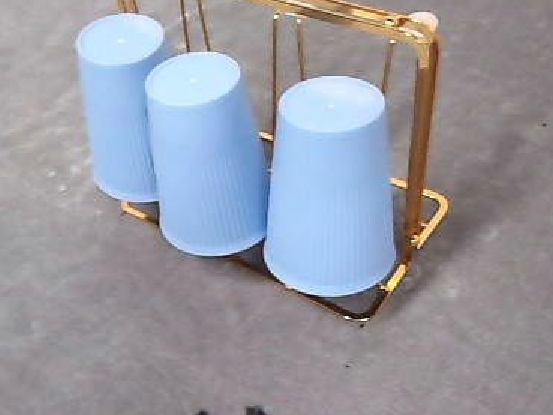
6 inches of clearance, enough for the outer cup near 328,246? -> Yes
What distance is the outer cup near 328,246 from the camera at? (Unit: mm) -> 371 millimetres
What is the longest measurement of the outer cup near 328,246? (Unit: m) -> 0.122 metres
